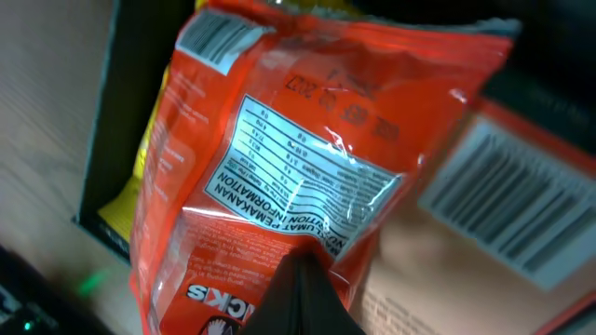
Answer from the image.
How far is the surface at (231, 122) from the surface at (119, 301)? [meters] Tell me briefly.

Roughly 0.326 metres in a straight line.

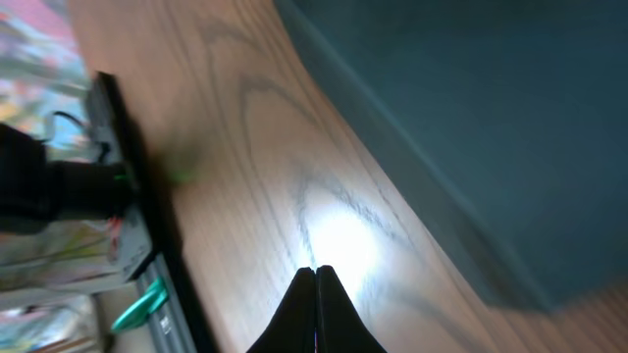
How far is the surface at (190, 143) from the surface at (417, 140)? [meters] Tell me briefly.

Roughly 0.281 metres in a straight line.

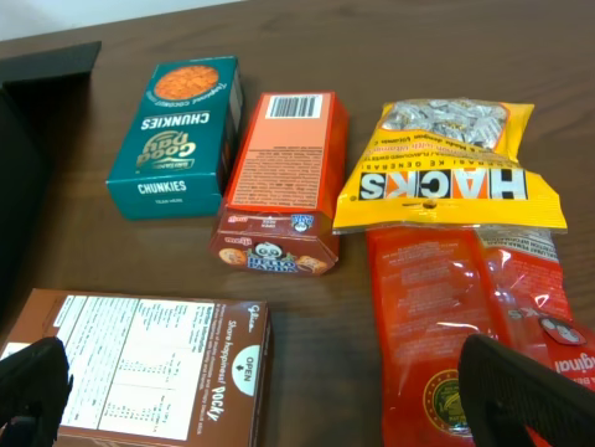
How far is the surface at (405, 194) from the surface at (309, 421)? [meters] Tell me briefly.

Roughly 0.136 metres in a straight line.

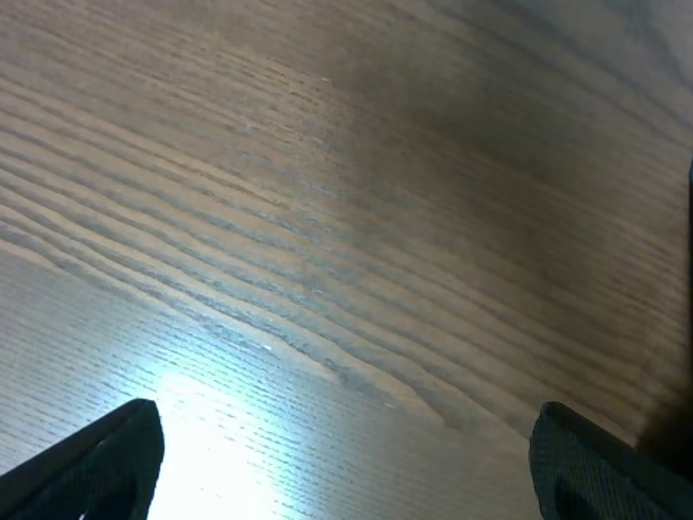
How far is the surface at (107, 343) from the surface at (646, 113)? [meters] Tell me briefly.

Roughly 0.314 metres in a straight line.

